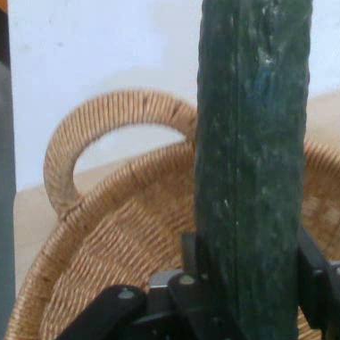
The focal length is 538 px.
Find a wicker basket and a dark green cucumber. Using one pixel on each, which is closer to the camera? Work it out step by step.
Wicker basket: pixel (102, 251), depth: about 35.4 cm
Dark green cucumber: pixel (253, 135), depth: about 14.8 cm
Compare the depths: 14.8 < 35.4
Closer: dark green cucumber
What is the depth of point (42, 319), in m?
0.336
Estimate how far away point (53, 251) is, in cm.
33.1
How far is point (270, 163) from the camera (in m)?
0.150
